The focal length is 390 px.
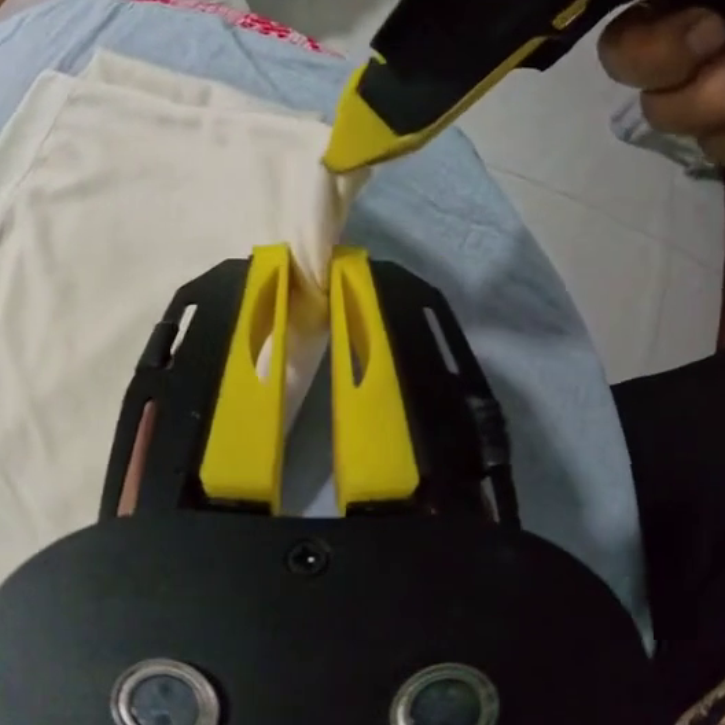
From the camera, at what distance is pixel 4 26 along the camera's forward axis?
23.7 centimetres

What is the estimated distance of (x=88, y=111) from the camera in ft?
0.752

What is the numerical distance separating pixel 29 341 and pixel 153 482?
275 mm

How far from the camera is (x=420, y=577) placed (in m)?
0.055

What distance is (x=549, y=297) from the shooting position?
28.3 centimetres

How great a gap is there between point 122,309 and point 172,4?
1.184ft

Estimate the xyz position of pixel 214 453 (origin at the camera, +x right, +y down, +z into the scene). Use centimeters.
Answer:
(-2.7, 1.8, 7.1)

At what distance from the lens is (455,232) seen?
0.907 feet

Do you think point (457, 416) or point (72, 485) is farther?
point (72, 485)

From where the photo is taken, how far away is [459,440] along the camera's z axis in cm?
7.9

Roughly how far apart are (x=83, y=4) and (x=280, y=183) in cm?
42.8

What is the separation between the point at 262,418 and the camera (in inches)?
3.02

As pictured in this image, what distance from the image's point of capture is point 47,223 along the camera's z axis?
230 mm

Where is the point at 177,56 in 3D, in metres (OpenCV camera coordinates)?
(-0.170, -0.278, 0.254)

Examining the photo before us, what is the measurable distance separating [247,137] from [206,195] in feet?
0.180

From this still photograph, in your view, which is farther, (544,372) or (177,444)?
(544,372)

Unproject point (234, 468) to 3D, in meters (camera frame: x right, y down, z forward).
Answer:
(-0.023, 0.021, 0.069)

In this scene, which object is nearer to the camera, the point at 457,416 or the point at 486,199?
the point at 457,416

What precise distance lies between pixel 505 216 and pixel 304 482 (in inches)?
9.44

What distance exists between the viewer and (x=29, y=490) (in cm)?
22.9

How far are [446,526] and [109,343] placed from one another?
0.254m
